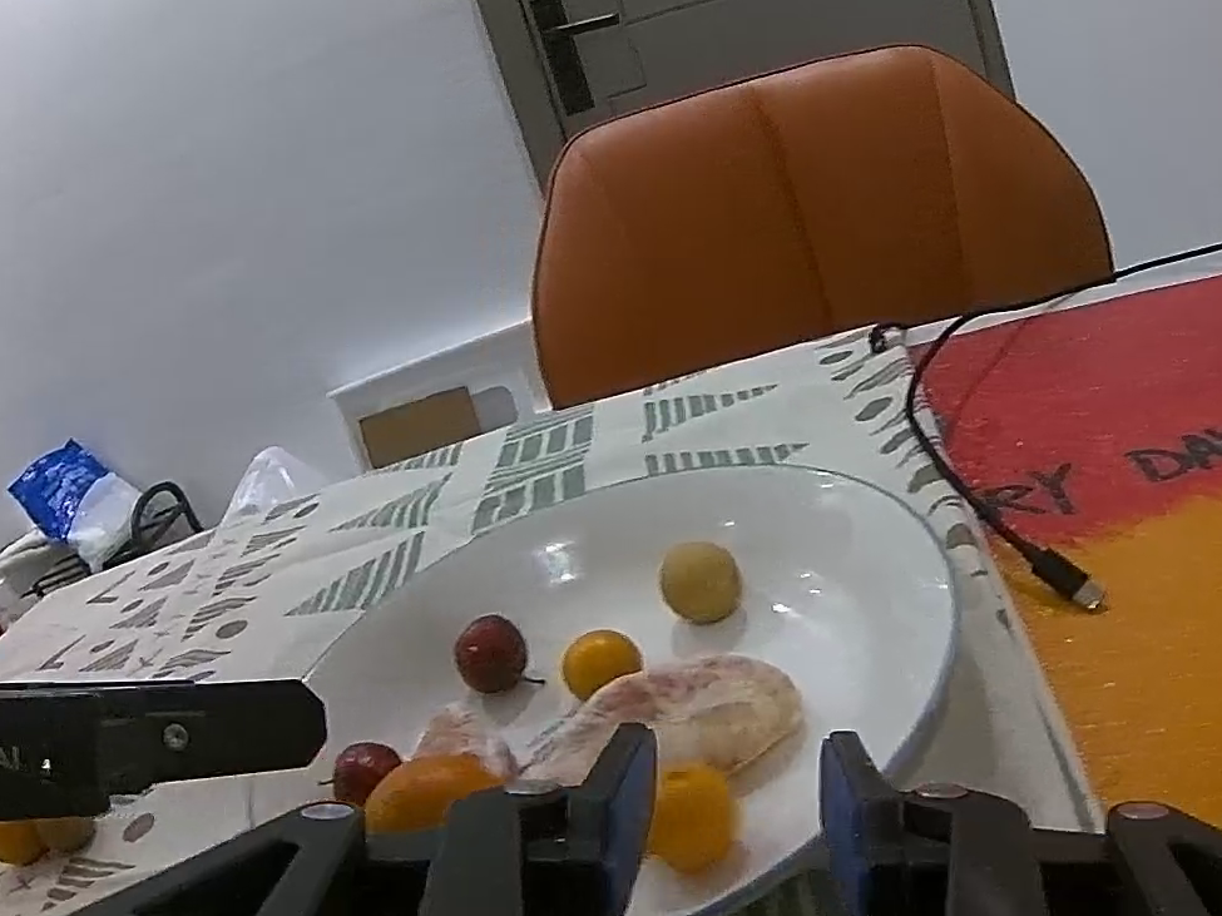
Operator: In a NumPy image array indexed as img[row, col] with row 0 at the top, is the row index of the orange at (696, 802) smaller than that of the small yellow fruit at (696, 575)?
Robot: no
Operator: Is the white plate at (849, 598) more or less of a hazard to an arm working on the left side of the view than to one on the right?
Robot: less
